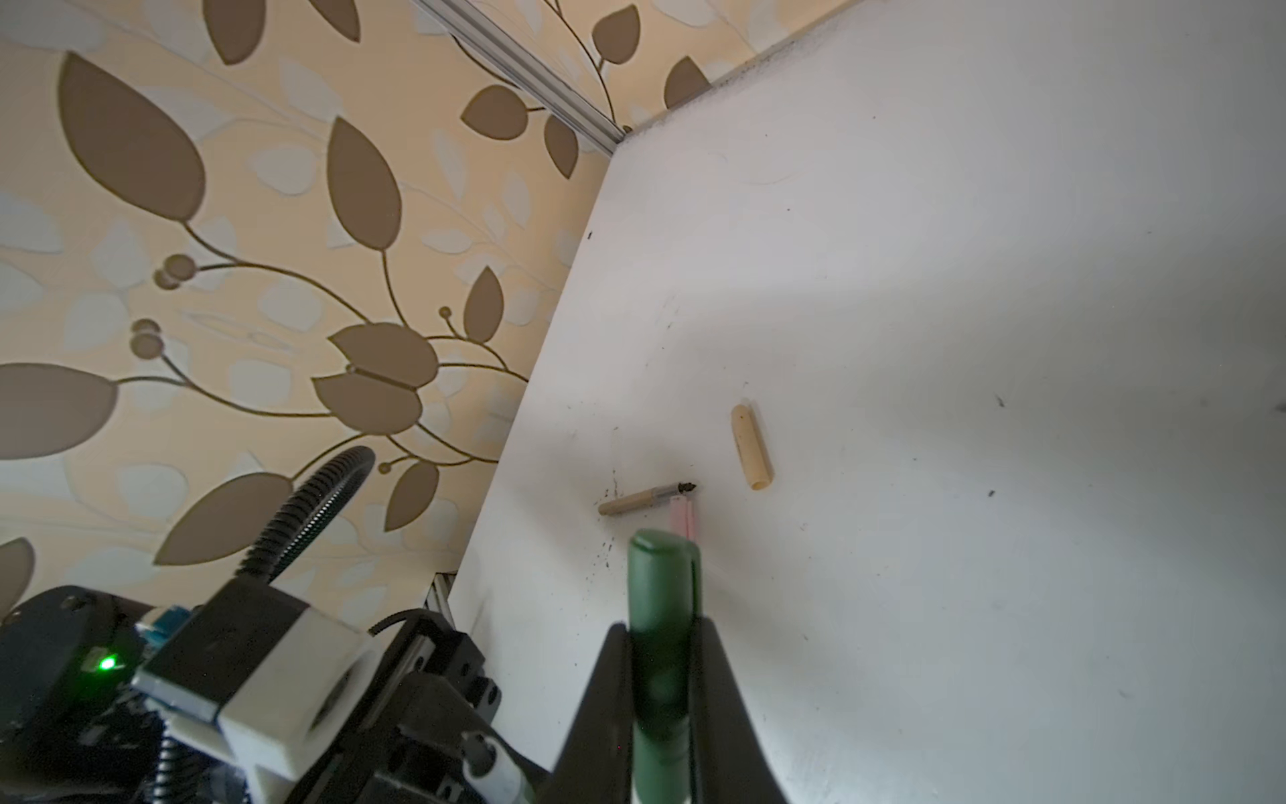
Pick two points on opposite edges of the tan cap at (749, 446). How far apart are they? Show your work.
Actual size ≈ 5.8 cm
Edges: (738, 405), (762, 489)
Size in pixels = √((762 - 738)² + (489 - 405)²) = 87 px
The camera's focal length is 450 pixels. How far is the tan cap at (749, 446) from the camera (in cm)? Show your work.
Depth = focal length · actual size / size in pixels = 450 · 5.8 / 87 = 30.0 cm
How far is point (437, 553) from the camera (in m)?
0.727
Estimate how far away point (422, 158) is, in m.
0.634
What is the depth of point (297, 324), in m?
0.584
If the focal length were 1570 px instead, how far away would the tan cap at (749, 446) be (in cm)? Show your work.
Depth = focal length · actual size / size in pixels = 1570 · 5.8 / 87 = 104.7 cm
